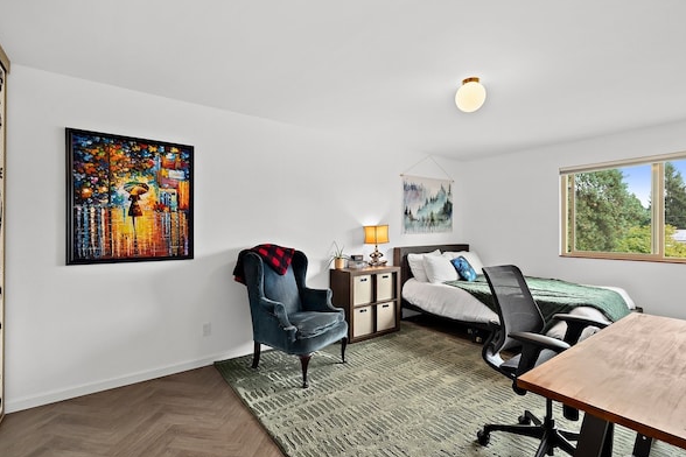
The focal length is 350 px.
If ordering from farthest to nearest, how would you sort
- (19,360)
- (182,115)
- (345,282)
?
(345,282) > (182,115) > (19,360)

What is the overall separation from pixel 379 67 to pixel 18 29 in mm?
2204

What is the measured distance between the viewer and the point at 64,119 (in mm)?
2533

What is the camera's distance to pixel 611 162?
14.0 ft

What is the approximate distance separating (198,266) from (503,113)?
3261 mm

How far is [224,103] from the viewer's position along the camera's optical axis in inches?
123

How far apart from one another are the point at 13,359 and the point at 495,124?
4661mm

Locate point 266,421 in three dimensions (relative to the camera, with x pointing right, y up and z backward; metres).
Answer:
(-0.51, -1.28, -2.25)

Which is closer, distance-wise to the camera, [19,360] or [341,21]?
[341,21]

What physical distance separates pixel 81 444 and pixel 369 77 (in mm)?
3063

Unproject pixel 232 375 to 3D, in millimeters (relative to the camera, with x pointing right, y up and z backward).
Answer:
(-952, -1272, -2933)

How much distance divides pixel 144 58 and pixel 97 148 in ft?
2.70

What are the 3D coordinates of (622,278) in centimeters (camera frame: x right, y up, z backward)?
(328, -59, -416)

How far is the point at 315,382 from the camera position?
2813mm

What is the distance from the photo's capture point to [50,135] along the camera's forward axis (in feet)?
8.13

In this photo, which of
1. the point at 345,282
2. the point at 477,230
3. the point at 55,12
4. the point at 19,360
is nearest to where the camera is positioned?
the point at 55,12

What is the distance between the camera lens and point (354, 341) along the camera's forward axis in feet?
12.3

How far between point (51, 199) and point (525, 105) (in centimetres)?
398

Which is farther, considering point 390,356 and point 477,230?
point 477,230

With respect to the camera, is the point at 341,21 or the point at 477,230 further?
the point at 477,230

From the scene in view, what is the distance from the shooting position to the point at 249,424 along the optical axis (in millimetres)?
2231

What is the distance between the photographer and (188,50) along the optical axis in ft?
7.35

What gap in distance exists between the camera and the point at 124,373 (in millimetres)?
2754
